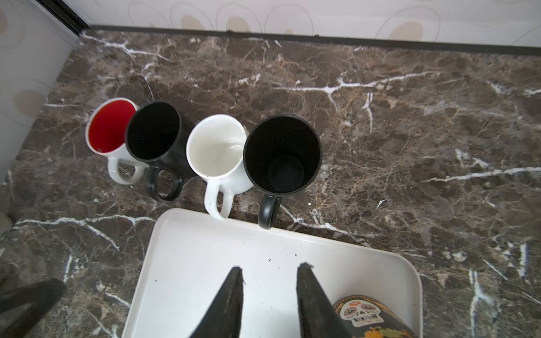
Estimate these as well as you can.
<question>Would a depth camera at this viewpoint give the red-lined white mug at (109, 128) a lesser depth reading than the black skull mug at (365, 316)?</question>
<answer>no</answer>
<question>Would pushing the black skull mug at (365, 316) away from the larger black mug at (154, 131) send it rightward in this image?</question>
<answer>yes</answer>
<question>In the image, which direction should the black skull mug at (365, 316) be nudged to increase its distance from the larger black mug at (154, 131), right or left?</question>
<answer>right</answer>
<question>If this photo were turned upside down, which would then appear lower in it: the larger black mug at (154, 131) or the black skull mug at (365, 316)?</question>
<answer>the larger black mug</answer>
